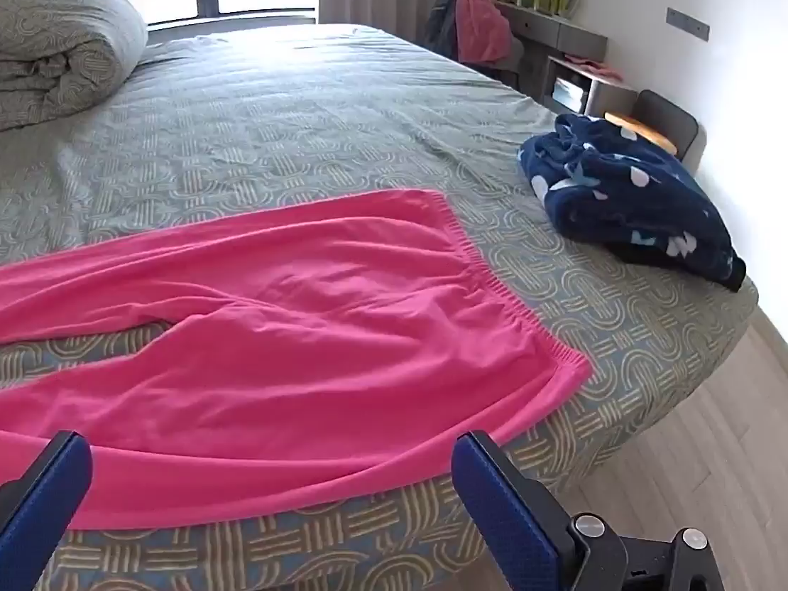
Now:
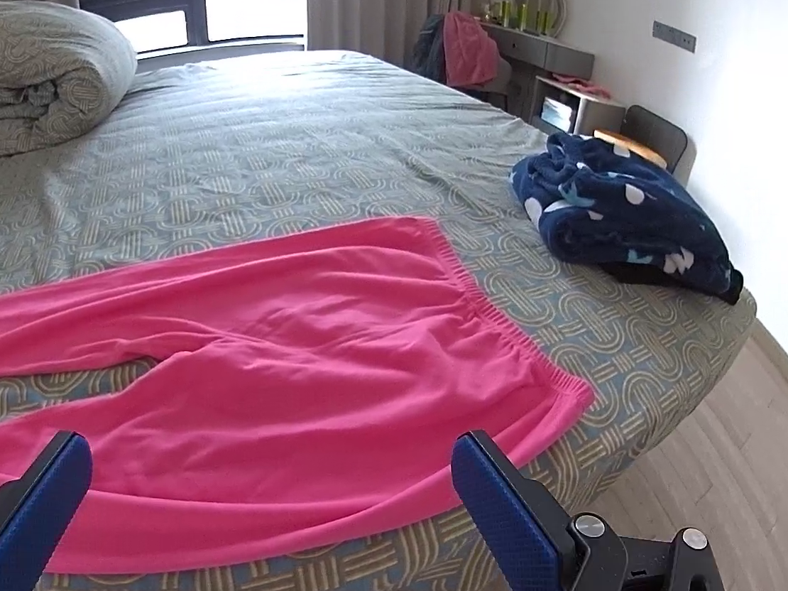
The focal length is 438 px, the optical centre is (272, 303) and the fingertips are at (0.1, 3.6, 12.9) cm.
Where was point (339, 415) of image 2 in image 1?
[347, 377]
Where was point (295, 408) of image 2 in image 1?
[305, 370]
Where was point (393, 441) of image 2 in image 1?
[397, 403]
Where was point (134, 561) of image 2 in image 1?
[147, 516]
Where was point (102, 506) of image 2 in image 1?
[117, 463]
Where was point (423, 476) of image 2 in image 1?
[425, 438]
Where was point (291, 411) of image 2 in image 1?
[300, 372]
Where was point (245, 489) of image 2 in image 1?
[255, 446]
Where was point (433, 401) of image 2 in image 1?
[436, 367]
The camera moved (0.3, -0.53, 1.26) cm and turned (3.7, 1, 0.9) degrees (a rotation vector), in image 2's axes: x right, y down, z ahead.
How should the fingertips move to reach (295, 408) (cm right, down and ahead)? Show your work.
In image 1: (305, 370)
Lens distortion: small
With the camera's turn undone = (305, 370) rotated by (-3.7, -1, -0.9) degrees = (299, 399)
Parallax in y = 399 − 408 = -9 px, too small to triangulate
Depth by eye ≈ 30.8 cm
Right of the camera ≈ 1.7 cm
Down from the camera ≈ 7.6 cm
From the fingertips = (right, down, depth) − fingertips = (1.7, 7.6, 30.8) − (0.1, 3.6, 12.9) = (1.6, 4.0, 17.9) cm
Between the fingers? no
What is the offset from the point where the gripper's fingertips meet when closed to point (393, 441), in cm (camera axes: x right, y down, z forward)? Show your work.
In image 1: (397, 403)
Lens distortion: too large to triangulate
Depth by eye ≈ 28.3 cm
Right of the camera ≈ 8.4 cm
Down from the camera ≈ 9.5 cm
From the fingertips = (right, down, depth) − fingertips = (8.4, 9.5, 28.3) − (0.1, 3.6, 12.9) = (8.3, 5.9, 15.4) cm
Between the fingers? no
